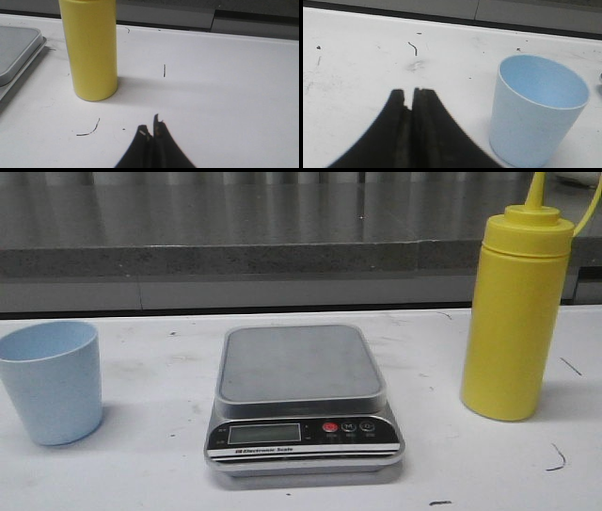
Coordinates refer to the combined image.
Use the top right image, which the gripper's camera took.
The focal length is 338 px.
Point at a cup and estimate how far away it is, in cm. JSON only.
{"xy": [537, 110], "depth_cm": 26.5}
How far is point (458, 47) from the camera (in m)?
0.479
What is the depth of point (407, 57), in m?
0.443
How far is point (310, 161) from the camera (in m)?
0.291
